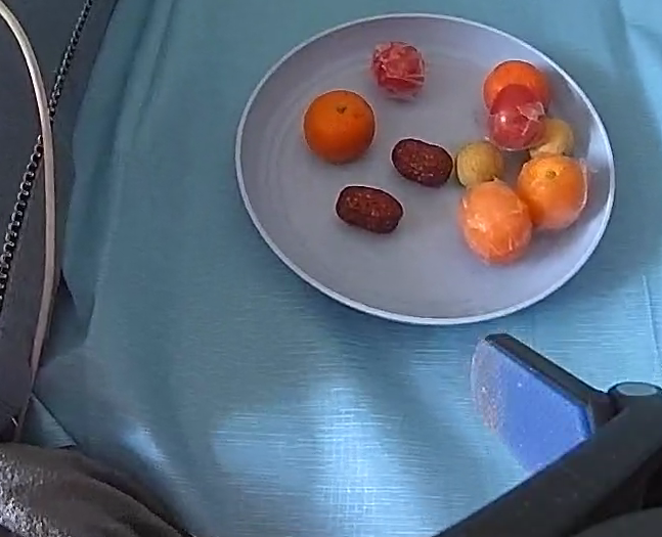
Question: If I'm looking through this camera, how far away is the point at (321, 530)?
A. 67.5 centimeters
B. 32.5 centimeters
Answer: B.

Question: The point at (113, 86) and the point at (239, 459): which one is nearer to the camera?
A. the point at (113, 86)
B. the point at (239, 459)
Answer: B.

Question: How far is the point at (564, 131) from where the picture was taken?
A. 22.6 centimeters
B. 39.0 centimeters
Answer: B.

